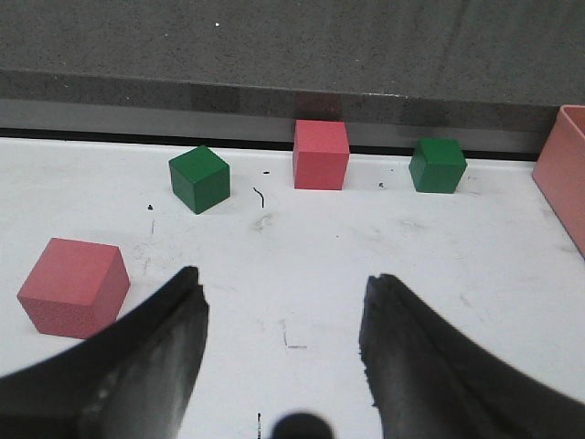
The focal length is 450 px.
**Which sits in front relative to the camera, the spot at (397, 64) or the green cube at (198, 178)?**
The green cube at (198, 178).

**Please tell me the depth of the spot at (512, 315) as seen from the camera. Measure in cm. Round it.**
45 cm.

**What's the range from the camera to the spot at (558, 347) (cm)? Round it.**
43 cm.

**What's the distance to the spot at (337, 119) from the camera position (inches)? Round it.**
22 in.

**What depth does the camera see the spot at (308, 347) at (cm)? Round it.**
40 cm.

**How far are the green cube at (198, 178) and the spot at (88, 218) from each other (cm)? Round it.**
13 cm.

